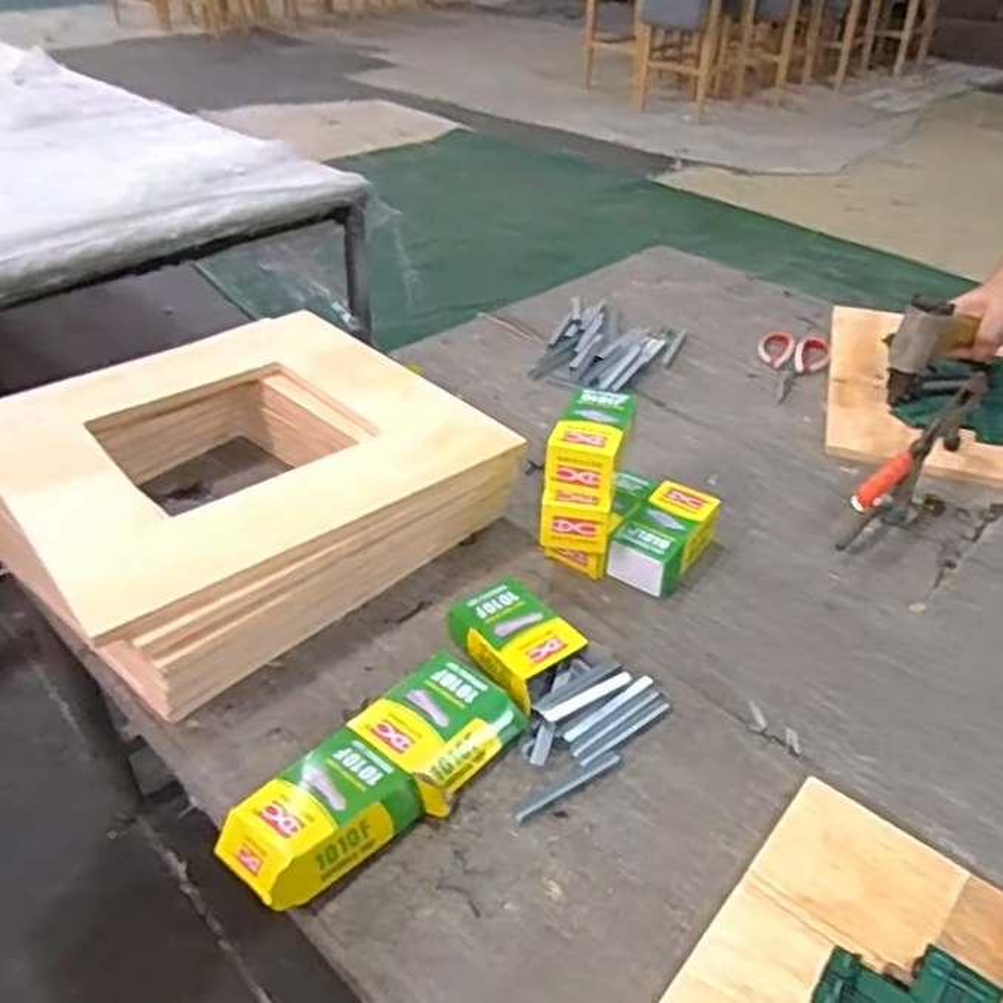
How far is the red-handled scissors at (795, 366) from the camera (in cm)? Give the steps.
Edges: (756, 354), (829, 354)
True size parallel to the image plane ≈ 10.3 cm
Size in the image = 829 - 756 = 73 px
Focal length ≈ 890 px
Distance from the camera = focal length · true size / size in the image = 890 · 10.3 / 73 = 125.6 cm
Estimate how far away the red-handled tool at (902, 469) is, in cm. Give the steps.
Edges: (987, 389), (835, 542)
True size parallel to the image plane ≈ 24.0 cm
Size in the image = √((987 - 835)² + (542 - 389)²) = 216 px
Distance from the camera = focal length · true size / size in the image = 890 · 24.0 / 216 = 98.9 cm
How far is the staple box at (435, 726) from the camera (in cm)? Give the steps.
Edges: (400, 768), (494, 683)
True size parallel to the image plane ≈ 10.3 cm
Size in the image = √((494 - 400)² + (768 - 683)²) = 127 px
Distance from the camera = focal length · true size / size in the image = 890 · 10.3 / 127 = 72.2 cm
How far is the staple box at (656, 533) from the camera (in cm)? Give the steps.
Edges: (700, 490), (623, 584)
True size parallel to the image plane ≈ 12.4 cm
Size in the image = √((700 - 623)² + (584 - 490)²) = 122 px
Distance from the camera = focal length · true size / size in the image = 890 · 12.4 / 122 = 90.5 cm
